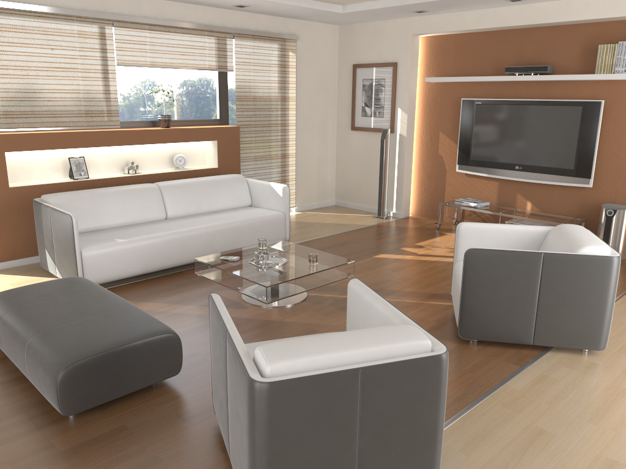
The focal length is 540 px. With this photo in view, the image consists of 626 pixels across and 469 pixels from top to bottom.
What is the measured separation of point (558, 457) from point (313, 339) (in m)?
1.35

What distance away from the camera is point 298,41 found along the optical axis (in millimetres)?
7012

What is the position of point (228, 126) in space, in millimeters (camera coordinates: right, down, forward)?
(-990, -1270, 6382)

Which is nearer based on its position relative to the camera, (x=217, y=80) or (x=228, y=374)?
(x=228, y=374)

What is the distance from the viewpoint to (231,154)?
649 cm

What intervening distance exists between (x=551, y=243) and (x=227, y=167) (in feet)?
12.9

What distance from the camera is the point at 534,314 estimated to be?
3.37m

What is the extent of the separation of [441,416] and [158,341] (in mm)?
1542

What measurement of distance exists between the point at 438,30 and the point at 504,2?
3.28 feet

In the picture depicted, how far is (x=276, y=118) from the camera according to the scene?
274 inches

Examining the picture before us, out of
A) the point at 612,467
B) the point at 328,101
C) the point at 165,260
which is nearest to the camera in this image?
the point at 612,467

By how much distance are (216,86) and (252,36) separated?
733mm

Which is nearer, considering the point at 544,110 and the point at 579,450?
the point at 579,450

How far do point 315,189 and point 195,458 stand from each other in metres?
5.61

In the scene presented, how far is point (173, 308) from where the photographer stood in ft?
13.4

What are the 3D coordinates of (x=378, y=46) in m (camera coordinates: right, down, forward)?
(0.85, -2.45, 7.05)

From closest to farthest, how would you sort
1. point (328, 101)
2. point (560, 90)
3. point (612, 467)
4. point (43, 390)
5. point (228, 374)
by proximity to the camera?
point (228, 374) < point (612, 467) < point (43, 390) < point (560, 90) < point (328, 101)

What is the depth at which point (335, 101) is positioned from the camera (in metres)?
7.68

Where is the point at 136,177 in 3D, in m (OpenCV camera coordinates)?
(-1.86, -0.60, 5.69)

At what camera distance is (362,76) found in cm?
730

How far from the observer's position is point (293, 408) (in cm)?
179

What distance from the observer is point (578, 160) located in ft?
18.6

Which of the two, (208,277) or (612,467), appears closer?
(612,467)
